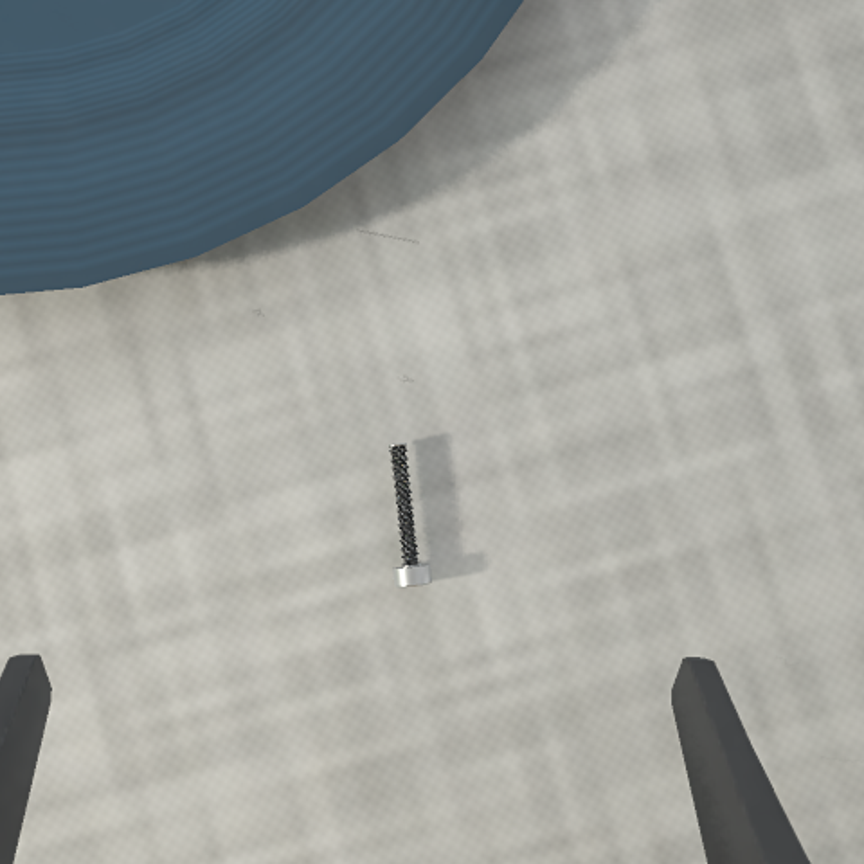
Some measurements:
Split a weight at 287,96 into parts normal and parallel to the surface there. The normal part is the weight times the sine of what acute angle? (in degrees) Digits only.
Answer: 79
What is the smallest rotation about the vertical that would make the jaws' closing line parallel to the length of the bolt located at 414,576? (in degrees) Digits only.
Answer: 83
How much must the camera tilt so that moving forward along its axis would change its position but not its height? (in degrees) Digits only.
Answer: 85
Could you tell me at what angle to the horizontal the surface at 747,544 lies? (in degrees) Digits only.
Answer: 0
